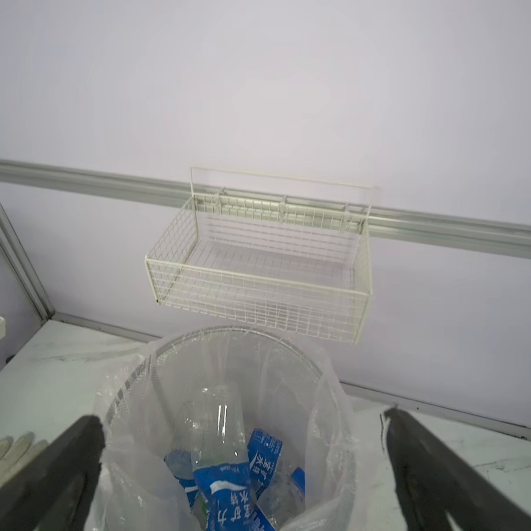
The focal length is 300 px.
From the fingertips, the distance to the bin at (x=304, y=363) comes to 0.300 m.
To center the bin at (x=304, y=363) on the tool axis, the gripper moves 0.083 m right and 0.192 m down.
